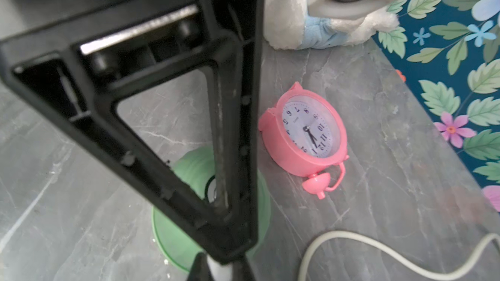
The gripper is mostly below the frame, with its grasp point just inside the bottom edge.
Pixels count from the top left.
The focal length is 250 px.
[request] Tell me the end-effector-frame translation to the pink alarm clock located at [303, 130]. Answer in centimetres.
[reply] The gripper should go 11.3 centimetres right, 6.6 centimetres down and 22.5 centimetres forward.
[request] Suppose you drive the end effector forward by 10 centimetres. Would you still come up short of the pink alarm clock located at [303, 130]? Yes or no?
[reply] yes
